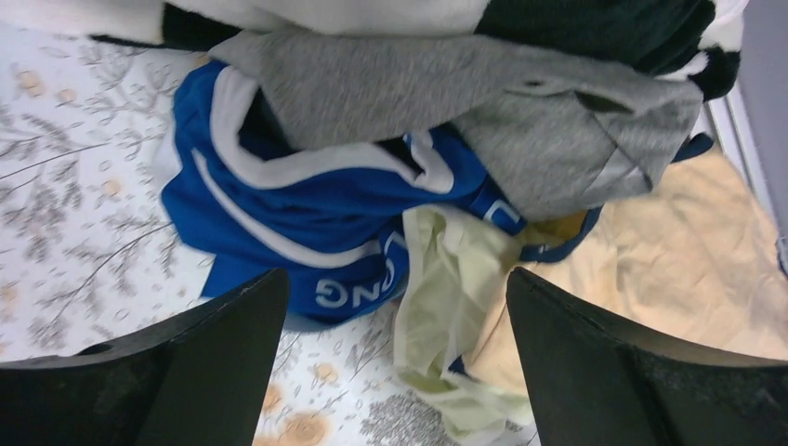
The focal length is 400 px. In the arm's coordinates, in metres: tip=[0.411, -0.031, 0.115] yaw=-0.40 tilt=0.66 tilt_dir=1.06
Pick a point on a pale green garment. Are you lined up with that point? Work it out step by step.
Pale green garment: at (464, 253)
Where the gripper would land if it went straight down: (384, 227)
Error right in the image ≈ 0.036 m
Error up in the image ≈ -0.002 m
Image right, in the arm's axes = (cos(yaw), sin(yaw)) = (cos(-0.40), sin(-0.40)) = (0.921, -0.389)
Image up, in the arm's axes = (-sin(yaw), cos(yaw)) = (0.389, 0.921)
Move = error right × image right + error up × image up = 0.036 × (0.921, -0.389) + (-0.002) × (0.389, 0.921) = (0.032, -0.016) m
New position = tip + move = (0.411, -0.031) + (0.032, -0.016) = (0.443, -0.047) m
Length of the move = √(0.032² + (-0.016)²) = 0.036 m
Lined up (within 0.02 m)? 0.036 ≥ 0.02, so no
